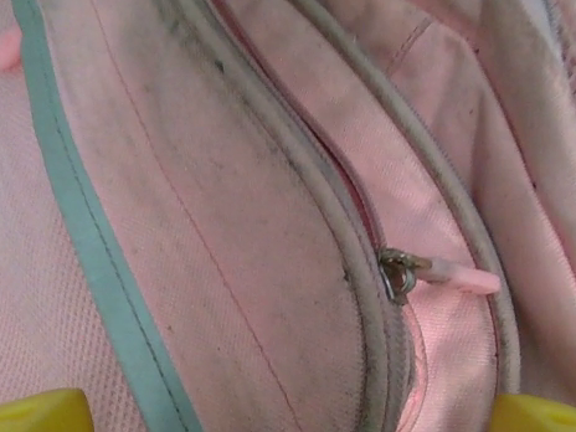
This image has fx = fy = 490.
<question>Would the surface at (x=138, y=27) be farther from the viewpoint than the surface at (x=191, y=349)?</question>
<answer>Yes.</answer>
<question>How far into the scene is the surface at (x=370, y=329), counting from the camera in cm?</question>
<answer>It's roughly 9.7 cm from the lens.</answer>
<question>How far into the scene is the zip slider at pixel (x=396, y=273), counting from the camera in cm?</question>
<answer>Approximately 10.4 cm.</answer>
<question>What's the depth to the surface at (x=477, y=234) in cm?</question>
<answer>Roughly 13.0 cm.</answer>
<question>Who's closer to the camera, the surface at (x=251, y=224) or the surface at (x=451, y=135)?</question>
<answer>The nearer one is the surface at (x=251, y=224).</answer>
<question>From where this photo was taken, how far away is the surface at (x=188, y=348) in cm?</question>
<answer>Looks like 10.5 cm.</answer>
